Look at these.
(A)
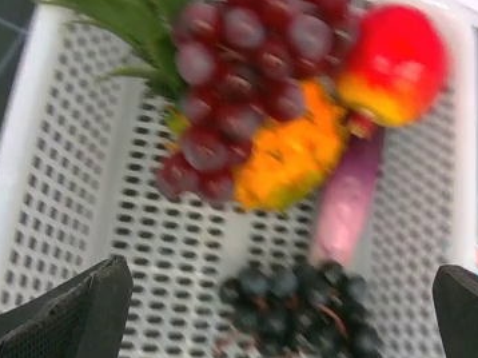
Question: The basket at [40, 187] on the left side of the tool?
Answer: Yes

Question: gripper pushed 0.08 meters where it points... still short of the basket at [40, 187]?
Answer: Yes

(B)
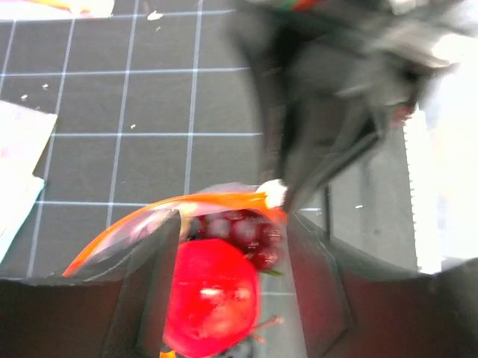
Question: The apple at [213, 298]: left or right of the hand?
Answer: Hmm, left.

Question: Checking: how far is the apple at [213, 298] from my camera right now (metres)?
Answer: Roughly 0.18 meters.

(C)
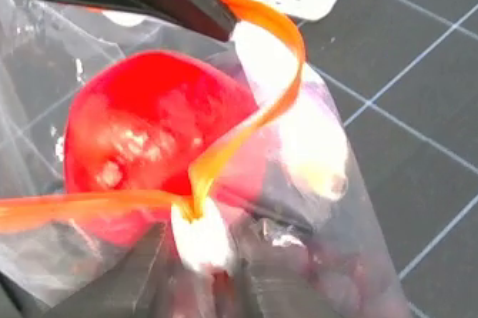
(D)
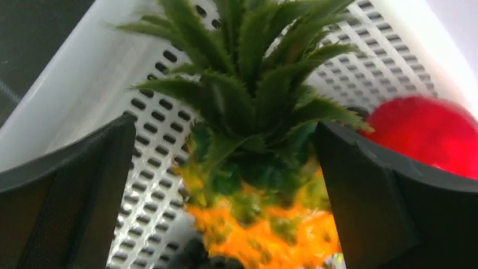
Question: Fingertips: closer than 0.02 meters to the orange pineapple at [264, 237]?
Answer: No

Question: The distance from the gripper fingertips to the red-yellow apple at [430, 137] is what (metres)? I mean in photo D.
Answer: About 0.12 meters from the red-yellow apple at [430, 137].

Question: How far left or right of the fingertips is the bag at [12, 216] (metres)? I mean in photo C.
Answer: My estimate is 0.05 meters to the left.

